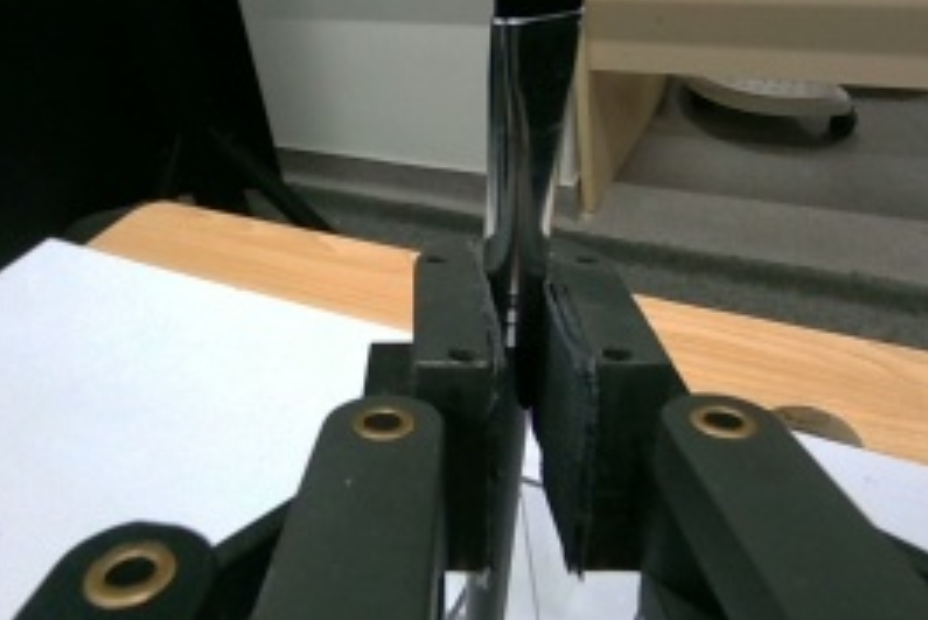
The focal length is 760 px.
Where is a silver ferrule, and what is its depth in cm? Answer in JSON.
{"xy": [530, 71], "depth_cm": 8.2}
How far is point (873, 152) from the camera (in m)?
1.664
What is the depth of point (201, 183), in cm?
165.2
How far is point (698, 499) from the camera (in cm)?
6.1
